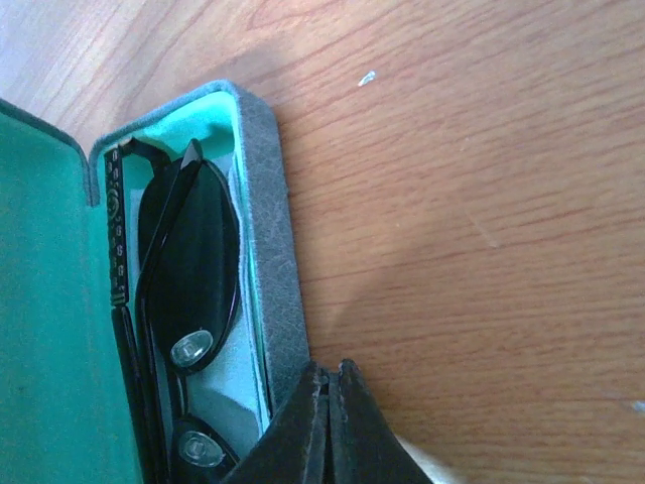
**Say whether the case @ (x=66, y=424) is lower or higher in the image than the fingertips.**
lower

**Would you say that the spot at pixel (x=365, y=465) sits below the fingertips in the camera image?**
yes

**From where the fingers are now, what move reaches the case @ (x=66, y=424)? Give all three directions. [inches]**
left 2.5 inches, down 0.4 inches, back 0.3 inches

